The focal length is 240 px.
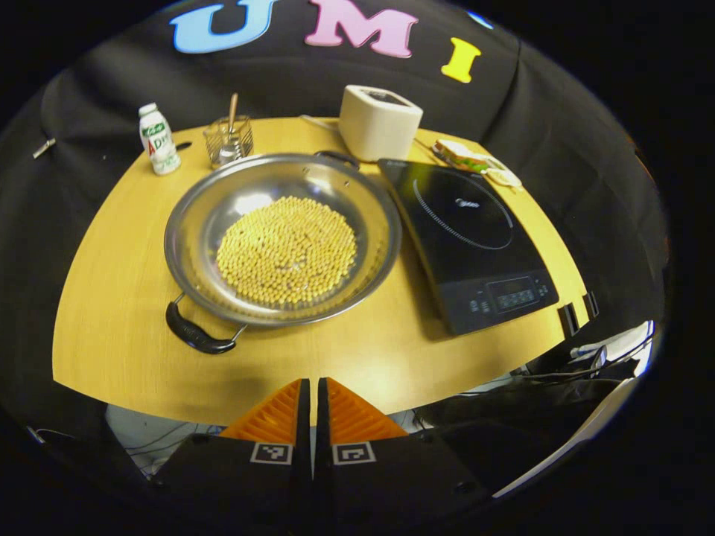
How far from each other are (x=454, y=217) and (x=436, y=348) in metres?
0.213

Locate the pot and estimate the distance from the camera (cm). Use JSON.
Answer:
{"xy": [284, 238], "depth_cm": 29.4}

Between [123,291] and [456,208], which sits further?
[456,208]

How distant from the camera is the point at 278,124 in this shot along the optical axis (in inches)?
21.47

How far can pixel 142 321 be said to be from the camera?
193 millimetres

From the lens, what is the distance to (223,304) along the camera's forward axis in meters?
0.203

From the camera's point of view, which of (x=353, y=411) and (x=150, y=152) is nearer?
(x=353, y=411)

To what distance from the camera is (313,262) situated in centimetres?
28.4

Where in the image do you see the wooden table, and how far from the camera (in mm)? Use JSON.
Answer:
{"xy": [120, 350], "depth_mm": 161}

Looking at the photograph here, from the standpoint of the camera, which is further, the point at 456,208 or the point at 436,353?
the point at 456,208

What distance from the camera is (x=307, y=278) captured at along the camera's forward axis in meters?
0.271

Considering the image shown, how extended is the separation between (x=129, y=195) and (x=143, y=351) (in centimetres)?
38.0

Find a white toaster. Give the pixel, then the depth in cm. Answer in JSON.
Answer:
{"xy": [379, 121], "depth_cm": 36.5}

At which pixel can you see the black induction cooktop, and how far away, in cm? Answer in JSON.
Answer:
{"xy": [470, 238], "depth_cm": 31.8}

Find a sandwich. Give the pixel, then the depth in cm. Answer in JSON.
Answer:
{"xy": [461, 155], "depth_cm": 48.9}

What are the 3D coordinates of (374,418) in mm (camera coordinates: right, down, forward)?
(12, 78, 89)

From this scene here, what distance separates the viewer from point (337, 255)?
296 mm

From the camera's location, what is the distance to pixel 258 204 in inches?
12.20

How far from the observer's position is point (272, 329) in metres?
0.238

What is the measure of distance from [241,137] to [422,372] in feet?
1.656

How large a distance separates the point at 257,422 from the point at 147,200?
46.6 cm

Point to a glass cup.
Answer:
[229, 141]

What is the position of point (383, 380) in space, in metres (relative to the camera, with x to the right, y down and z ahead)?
(0.034, 0.137, 0.233)
